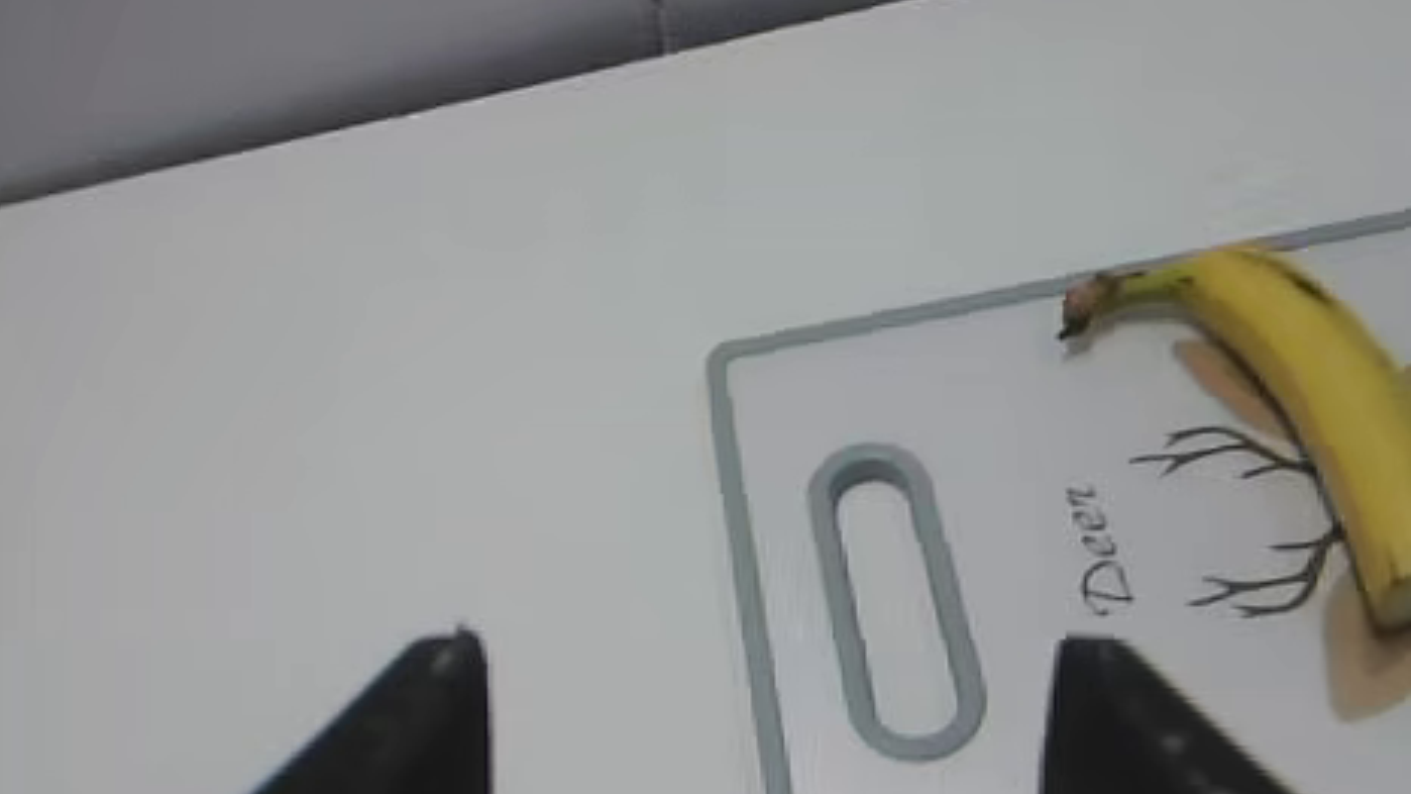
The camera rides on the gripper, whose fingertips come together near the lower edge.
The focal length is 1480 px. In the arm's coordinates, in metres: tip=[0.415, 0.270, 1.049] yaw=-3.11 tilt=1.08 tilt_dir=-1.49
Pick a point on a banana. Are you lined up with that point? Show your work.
Banana: pixel (1354, 413)
Going straight down, the gripper lands: below the image
Gap right in the image: about 0.154 m
Gap up in the image: about 0.218 m
Image right, in the arm's axes = (cos(yaw), sin(yaw)) = (cos(-3.11), sin(-3.11)) = (-1.000, -0.032)
Image up, in the arm's axes = (-sin(yaw), cos(yaw)) = (0.032, -1.000)
Move = gap right * image right + gap up * image up = 0.154 * (-1.000, -0.032) + 0.218 * (0.032, -1.000) = (-0.147, -0.223) m
New position = tip + move = (0.415, 0.270) + (-0.147, -0.223) = (0.268, 0.047) m
Distance to move = sqrt((-0.147)^2 + (-0.223)^2) = 0.267 m
Lined up (within 0.02 m)? 0.267 >= 0.02, so no
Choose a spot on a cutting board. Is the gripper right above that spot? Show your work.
Cutting board: pixel (958, 489)
Going straight down, the gripper lands: below the image
Gap right in the image: about 0.040 m
Gap up in the image: about 0.226 m
Image right, in the arm's axes = (cos(yaw), sin(yaw)) = (cos(-3.11), sin(-3.11)) = (-1.000, -0.032)
Image up, in the arm's axes = (-sin(yaw), cos(yaw)) = (0.032, -1.000)
Move = gap right * image right + gap up * image up = 0.040 * (-1.000, -0.032) + 0.226 * (0.032, -1.000) = (-0.033, -0.227) m
New position = tip + move = (0.415, 0.270) + (-0.033, -0.227) = (0.382, 0.043) m
Distance to move = sqrt((-0.033)^2 + (-0.227)^2) = 0.229 m
Lined up (within 0.02 m)? 0.229 >= 0.02, so no
